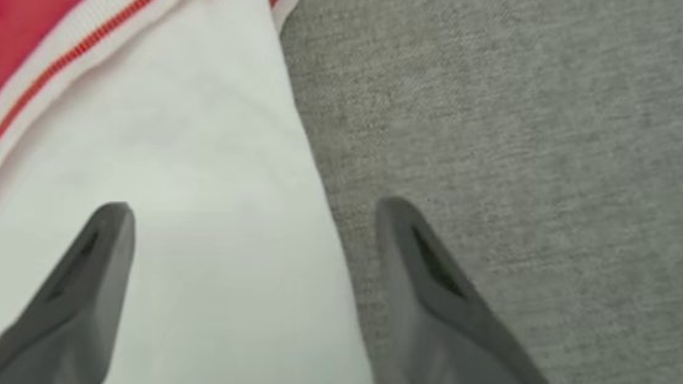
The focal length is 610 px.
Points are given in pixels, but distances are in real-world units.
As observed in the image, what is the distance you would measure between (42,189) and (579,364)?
11.9 centimetres

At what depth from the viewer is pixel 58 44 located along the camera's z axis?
4.97 inches

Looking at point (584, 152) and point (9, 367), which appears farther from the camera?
point (584, 152)

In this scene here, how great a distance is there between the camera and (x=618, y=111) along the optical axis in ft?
0.45

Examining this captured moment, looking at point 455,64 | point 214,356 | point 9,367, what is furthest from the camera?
point 455,64

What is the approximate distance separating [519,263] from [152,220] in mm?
77

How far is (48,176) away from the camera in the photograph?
0.435ft

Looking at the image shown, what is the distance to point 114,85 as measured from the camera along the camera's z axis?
0.13 meters

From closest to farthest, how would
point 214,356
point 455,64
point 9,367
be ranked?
point 9,367
point 214,356
point 455,64

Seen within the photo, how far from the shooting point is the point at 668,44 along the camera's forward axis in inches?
5.51

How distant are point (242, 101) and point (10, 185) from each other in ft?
0.20

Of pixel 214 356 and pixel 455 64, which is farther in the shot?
pixel 455 64

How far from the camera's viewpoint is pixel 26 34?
5.08 inches

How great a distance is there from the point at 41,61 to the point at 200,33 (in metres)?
0.04

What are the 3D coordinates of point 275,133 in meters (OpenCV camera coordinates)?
(-0.014, -0.012, 0.129)

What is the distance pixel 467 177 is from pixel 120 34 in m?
0.08

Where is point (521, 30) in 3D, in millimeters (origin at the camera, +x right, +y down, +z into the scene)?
(39, -36, 142)

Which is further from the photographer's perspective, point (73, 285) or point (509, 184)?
point (509, 184)

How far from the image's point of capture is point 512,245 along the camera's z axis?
13.2 cm

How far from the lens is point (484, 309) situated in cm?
8.7

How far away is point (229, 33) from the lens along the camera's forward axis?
129mm

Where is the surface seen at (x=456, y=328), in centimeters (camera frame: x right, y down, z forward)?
(1.4, 1.7, 8.2)

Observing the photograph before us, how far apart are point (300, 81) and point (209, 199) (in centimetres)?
3.5
